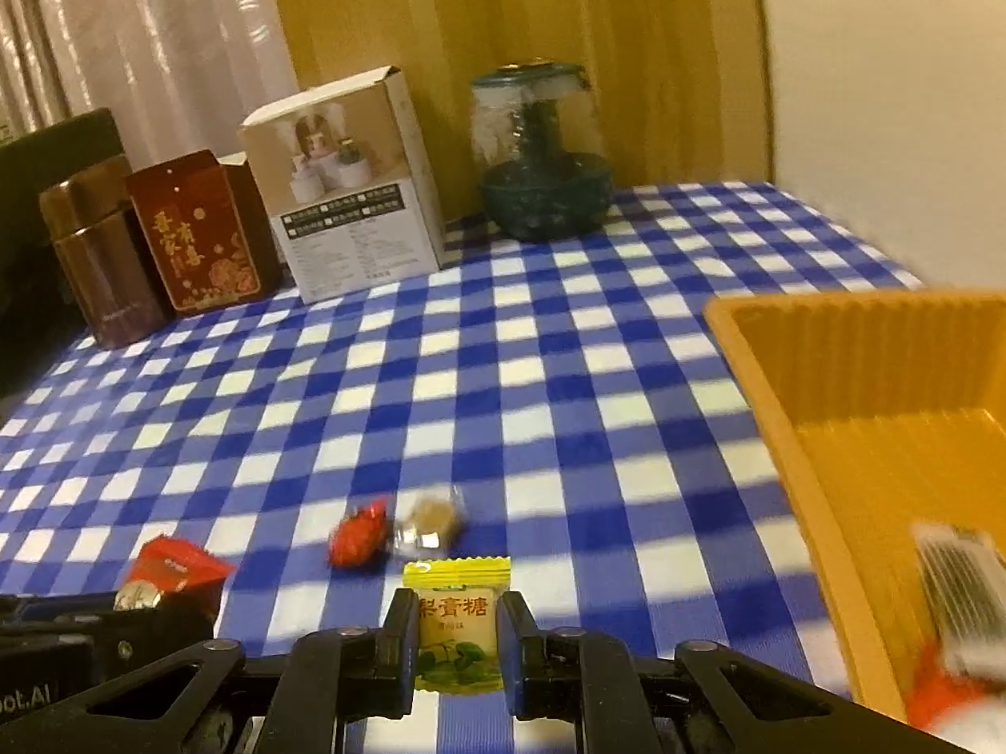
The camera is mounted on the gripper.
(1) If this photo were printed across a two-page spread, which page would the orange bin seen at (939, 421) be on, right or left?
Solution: Right.
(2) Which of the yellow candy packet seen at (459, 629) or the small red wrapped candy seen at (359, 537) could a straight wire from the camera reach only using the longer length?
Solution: The small red wrapped candy.
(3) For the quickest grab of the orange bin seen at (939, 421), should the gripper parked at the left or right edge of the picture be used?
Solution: Right.
